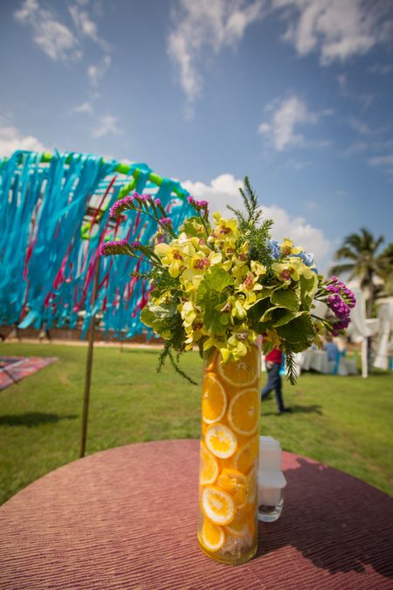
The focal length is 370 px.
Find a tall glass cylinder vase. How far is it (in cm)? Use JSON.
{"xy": [230, 456], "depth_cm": 64.1}
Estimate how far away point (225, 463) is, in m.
0.642
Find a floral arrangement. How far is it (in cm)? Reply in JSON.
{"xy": [230, 282], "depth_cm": 59.8}
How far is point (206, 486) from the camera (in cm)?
65.8
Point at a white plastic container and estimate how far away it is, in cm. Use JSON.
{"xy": [270, 480], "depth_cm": 74.9}
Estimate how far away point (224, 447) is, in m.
0.645
